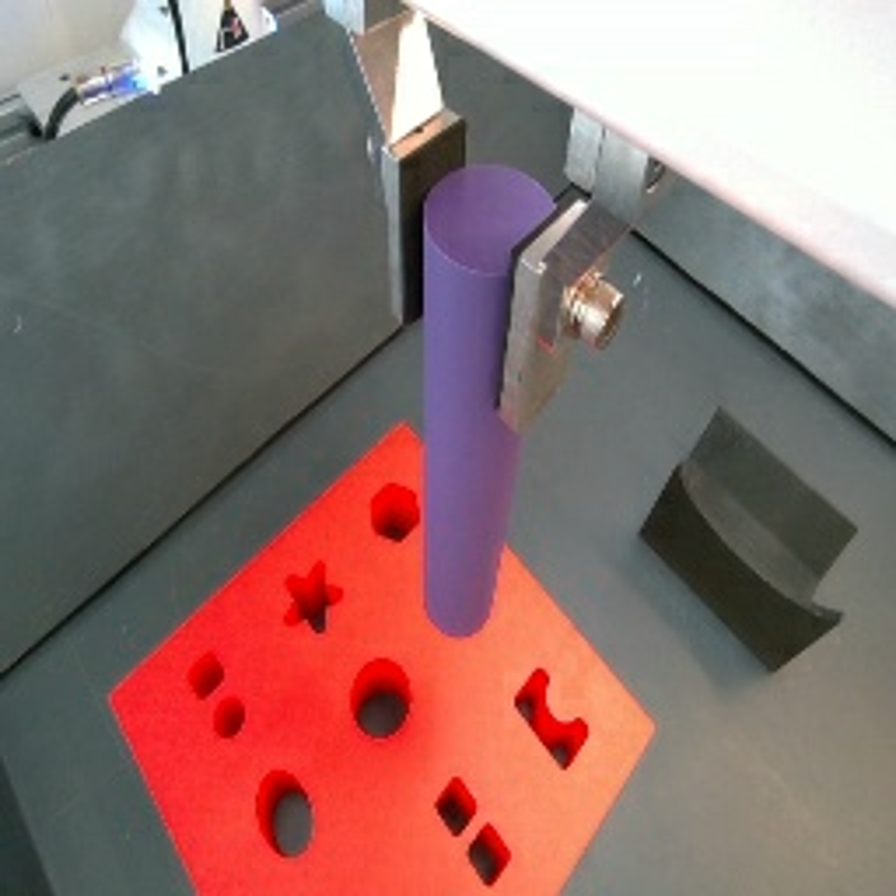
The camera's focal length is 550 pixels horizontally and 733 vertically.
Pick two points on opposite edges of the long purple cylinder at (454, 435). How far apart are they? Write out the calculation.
Real size ≈ 15.5 cm
Edge pixels: (428, 614), (495, 167)
Size in the image = √((495 - 428)² + (614 - 167)²) = 452 px
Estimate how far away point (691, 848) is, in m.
0.341
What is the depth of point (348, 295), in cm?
47.9
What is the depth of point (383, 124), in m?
0.131
